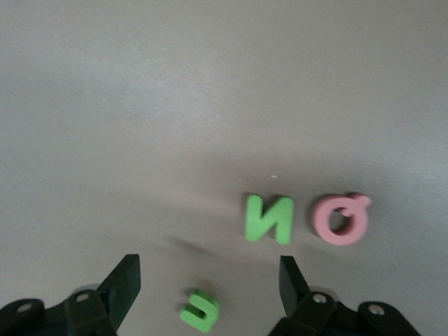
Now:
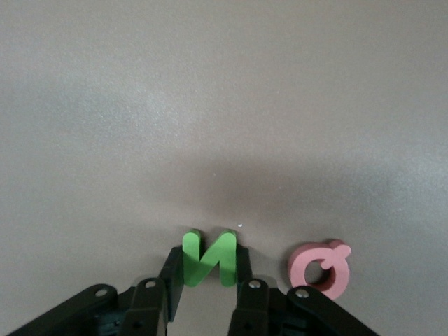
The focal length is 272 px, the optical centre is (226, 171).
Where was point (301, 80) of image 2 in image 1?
[332, 49]
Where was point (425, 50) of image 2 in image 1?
out of view
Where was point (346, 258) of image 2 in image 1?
[366, 208]
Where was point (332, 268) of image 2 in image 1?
[352, 216]
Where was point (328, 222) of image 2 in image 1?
[351, 177]
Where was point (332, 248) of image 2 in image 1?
[353, 198]
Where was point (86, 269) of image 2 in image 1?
[139, 211]
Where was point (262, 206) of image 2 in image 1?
[293, 160]
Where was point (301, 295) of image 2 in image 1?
on the gripper
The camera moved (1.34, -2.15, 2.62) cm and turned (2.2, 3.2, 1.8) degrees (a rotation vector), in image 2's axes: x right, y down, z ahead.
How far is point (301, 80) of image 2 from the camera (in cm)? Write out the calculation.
Same point in image 1: (332, 49)
Lens distortion: small
Corrected for the turn = (332, 49) rotated by (-2.2, -3.2, -1.8) degrees = (310, 61)
Shift in y = 61 - 80 = -19 px
Pixels from centre = 61 - 171 = -110 px
Depth = (focal length * move down - pixels from centre * move ahead) / shift = (272 * (-2.15) - (-110) * 2.62) / (-19) = (-584.8 - (-288.2)) / (-19) = -296.6 / (-19) = 15.6 cm
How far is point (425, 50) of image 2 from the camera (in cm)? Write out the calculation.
Same point in image 1: out of view, so can't triangulate
Depth ~ 14.8 cm
